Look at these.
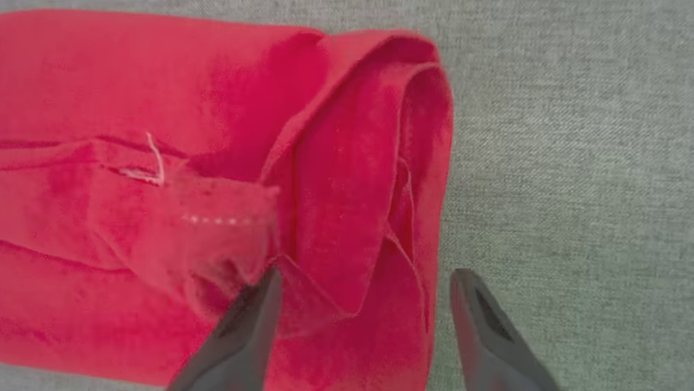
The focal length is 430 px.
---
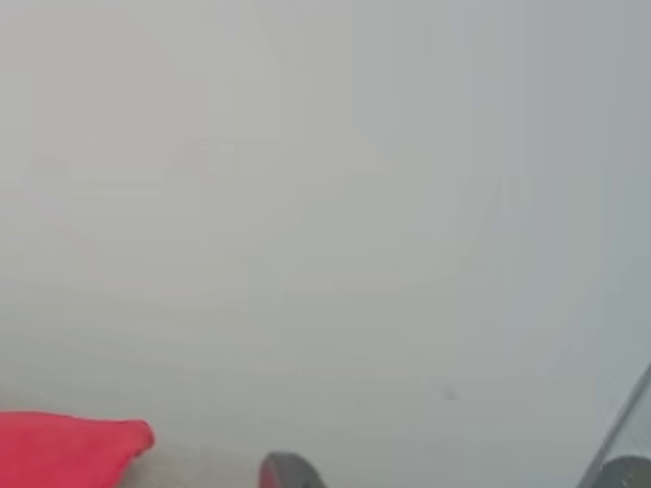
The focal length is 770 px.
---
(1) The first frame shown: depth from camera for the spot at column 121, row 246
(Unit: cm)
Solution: ~13.0 centimetres
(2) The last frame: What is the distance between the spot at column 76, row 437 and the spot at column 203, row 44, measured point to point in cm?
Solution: ~23.8 centimetres
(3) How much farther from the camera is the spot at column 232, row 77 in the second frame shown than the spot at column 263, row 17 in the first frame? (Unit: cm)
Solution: 31.7 centimetres
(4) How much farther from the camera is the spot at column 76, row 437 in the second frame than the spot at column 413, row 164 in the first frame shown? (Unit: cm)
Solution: 21.5 centimetres
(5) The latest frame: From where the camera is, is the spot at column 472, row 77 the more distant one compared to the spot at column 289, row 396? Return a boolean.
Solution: false
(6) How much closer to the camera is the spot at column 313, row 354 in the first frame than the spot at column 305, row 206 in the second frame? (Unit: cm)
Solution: 36.7 centimetres
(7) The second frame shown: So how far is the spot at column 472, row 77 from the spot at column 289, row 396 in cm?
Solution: ~23.7 centimetres
